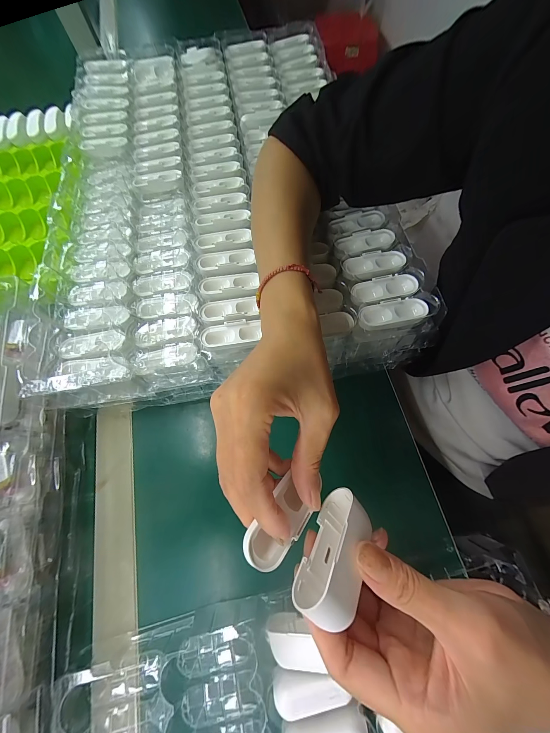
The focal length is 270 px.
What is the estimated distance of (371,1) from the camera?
1.009 meters

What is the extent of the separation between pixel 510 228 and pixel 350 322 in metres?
0.124

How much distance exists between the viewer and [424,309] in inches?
10.09

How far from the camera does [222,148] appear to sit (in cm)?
36.0

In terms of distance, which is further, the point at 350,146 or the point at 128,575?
the point at 128,575

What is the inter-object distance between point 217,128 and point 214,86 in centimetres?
10.2

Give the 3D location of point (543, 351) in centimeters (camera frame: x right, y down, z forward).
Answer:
(21.1, -1.2, 20.9)

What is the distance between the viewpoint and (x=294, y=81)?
41.4cm

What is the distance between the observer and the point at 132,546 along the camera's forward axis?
26.4cm

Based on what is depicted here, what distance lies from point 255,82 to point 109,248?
0.366m

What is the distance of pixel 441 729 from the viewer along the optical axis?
0.113m

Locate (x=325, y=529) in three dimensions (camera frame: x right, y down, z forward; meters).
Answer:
(0.031, 0.100, 0.163)

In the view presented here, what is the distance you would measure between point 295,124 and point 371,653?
38.3 cm

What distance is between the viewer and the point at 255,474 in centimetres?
13.4

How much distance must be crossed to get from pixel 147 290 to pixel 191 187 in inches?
5.95

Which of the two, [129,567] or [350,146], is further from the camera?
[129,567]

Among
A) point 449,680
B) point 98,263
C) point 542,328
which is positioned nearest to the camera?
point 449,680

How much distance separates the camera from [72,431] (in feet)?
0.984

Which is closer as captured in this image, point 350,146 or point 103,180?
point 350,146

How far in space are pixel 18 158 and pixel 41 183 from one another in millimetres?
77

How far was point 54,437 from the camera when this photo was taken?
27.0 centimetres

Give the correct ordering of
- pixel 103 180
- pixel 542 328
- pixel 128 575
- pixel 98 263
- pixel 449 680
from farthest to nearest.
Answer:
1. pixel 103 180
2. pixel 98 263
3. pixel 128 575
4. pixel 542 328
5. pixel 449 680

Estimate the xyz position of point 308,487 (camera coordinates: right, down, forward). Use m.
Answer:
(0.020, 0.073, 0.159)
